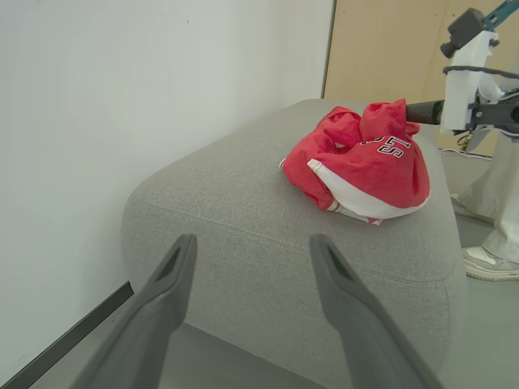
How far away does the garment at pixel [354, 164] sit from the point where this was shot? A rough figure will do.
The distance from the camera to the garment at pixel [354, 164] is 324 millimeters.
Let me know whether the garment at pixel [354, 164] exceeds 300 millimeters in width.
no
